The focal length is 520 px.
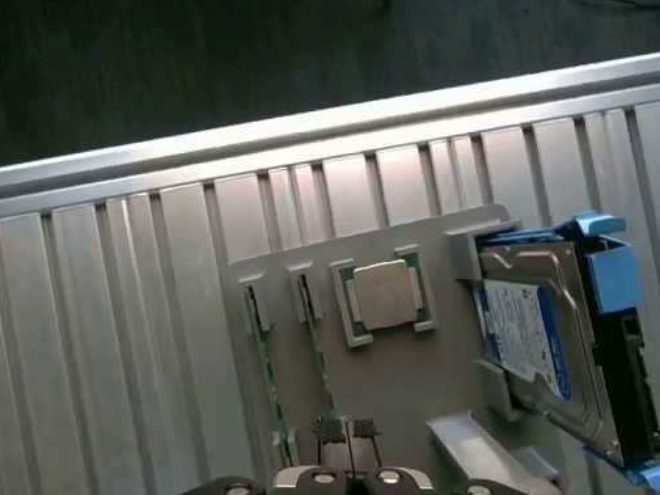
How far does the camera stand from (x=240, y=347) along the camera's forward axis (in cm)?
36.9

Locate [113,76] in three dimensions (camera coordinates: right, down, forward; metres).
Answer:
(-0.512, -0.404, 1.199)

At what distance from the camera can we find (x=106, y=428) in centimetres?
36.3

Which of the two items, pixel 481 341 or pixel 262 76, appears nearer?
pixel 481 341

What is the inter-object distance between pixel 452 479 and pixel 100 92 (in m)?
1.169

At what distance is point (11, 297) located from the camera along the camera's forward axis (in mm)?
362

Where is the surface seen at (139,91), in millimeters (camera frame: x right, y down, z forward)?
(-450, -370, 1202)

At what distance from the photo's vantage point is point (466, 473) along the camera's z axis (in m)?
0.285

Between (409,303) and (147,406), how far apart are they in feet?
0.656

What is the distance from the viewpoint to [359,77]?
1240mm

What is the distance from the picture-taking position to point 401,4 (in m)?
1.256

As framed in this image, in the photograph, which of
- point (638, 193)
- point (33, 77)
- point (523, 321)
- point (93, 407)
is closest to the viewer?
point (523, 321)

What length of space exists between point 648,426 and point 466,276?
0.486 feet

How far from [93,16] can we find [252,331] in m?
1.171

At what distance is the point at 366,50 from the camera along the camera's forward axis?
1244 mm

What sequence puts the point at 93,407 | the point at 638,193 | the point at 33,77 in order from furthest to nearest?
the point at 33,77, the point at 638,193, the point at 93,407

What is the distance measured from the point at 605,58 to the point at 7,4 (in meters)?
1.467

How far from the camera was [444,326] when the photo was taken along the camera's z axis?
0.370m

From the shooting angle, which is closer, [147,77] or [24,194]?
[24,194]

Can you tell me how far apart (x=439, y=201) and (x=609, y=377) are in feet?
0.611

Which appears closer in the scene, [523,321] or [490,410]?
[523,321]

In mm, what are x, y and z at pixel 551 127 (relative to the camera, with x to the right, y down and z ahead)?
(166, -90, 386)

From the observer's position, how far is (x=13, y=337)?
1.189ft
